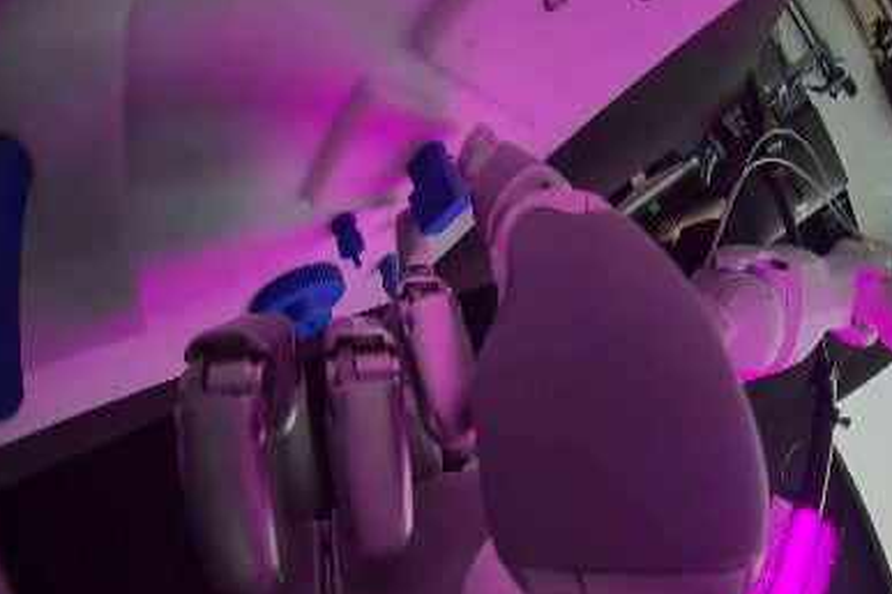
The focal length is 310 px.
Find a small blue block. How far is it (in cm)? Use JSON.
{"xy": [439, 196], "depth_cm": 11.5}
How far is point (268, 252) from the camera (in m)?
0.124
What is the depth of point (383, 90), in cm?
8.9
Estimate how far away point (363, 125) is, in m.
0.093
